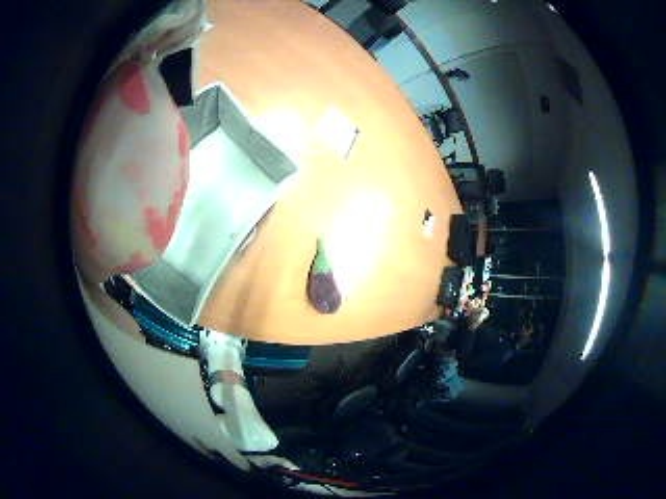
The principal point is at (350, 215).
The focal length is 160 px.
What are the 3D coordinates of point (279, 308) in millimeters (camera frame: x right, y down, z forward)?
(-198, 267, 360)

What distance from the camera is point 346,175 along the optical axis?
0.530 metres

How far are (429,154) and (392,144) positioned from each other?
497mm

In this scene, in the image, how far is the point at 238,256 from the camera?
0.309 meters

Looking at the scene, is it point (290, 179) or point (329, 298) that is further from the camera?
point (329, 298)

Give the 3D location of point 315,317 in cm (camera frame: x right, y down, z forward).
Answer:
(-11.4, 33.3, 42.5)

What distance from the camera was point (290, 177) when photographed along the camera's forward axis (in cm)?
25.2

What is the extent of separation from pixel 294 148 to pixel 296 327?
0.532 m

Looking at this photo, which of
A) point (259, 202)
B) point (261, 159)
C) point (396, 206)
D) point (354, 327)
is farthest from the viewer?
point (396, 206)

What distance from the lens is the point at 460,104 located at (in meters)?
1.983

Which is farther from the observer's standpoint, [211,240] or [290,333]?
[290,333]

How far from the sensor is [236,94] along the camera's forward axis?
29.3cm

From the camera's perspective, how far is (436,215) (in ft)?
3.407

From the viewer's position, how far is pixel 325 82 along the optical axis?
485 millimetres

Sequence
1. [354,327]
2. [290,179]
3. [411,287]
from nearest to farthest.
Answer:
[290,179] → [354,327] → [411,287]

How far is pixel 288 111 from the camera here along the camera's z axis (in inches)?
15.65

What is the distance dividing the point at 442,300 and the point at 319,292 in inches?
45.06

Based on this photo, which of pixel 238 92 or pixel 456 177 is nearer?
pixel 238 92

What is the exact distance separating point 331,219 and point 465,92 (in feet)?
10.089

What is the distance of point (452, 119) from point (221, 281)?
318.3cm

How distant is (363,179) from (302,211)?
0.268m

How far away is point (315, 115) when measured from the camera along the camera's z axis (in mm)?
458

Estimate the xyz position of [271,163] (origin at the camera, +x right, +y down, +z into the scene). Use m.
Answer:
(-0.163, -0.100, 0.287)
